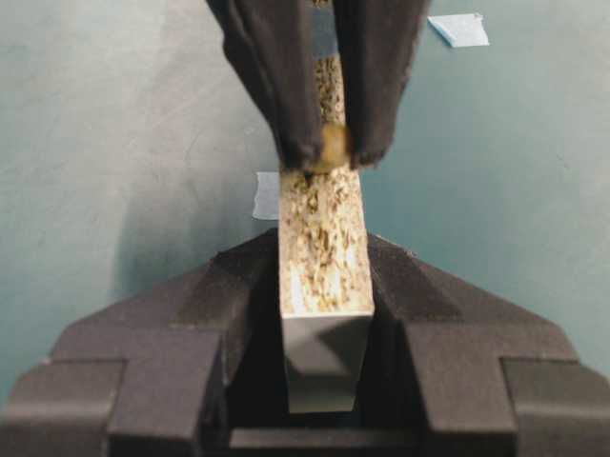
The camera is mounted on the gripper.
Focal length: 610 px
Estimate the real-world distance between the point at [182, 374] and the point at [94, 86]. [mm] ~161 mm
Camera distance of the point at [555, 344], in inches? Around 3.0 in.
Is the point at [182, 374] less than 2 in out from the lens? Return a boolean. false
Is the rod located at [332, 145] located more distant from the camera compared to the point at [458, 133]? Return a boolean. false
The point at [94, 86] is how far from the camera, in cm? It's roughly 20.9 cm from the lens.
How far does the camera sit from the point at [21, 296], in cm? Close to 16.7 cm.
